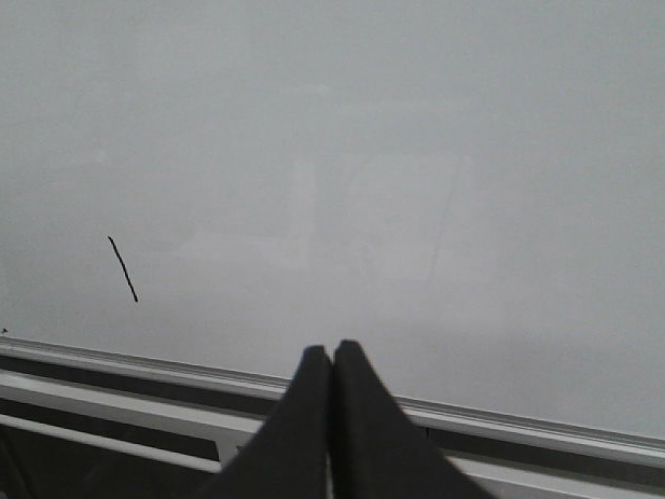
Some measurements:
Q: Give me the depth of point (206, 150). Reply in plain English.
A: Point (206, 150) is at a depth of 0.344 meters.
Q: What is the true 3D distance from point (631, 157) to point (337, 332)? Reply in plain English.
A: Going straight from point (631, 157) to point (337, 332) covers 0.206 meters.
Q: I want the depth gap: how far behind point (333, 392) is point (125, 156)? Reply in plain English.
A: Relative to the camera, point (125, 156) is deeper than point (333, 392) by 0.271 meters.
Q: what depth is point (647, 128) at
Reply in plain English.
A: Point (647, 128) sits 0.261 meters from the camera.
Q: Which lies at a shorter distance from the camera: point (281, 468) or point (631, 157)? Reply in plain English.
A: Of point (281, 468) and point (631, 157), nearest the camera position is point (281, 468).
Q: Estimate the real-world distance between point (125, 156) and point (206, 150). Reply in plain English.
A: distance from point (125, 156) to point (206, 150) is roughly 0.063 meters
